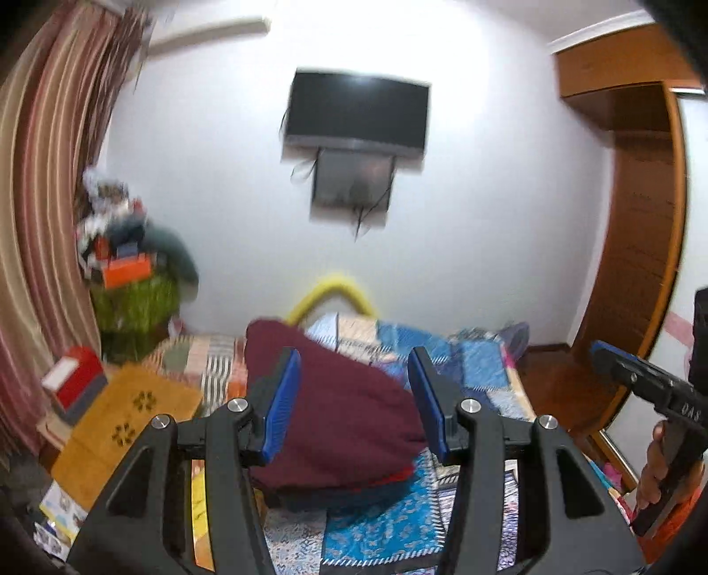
What depth would a depth sensor at the camera report for point (x=200, y=83), in cm? Round it. Use a full sentence.
The distance between the lens and point (x=200, y=83) is 104 centimeters.
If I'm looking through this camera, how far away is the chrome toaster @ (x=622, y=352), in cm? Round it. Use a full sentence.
This photo doesn't show any chrome toaster.
Is there a folded maroon garment in this image? (Y/N)
Y
How far off is point (x=533, y=238) from point (x=473, y=273), in cm? Round it. Use a full sentence.
Measured point to point, point (x=473, y=273) and point (x=533, y=238) are 53 centimeters apart.
Can you see the wall TV? (Y/N)
Y
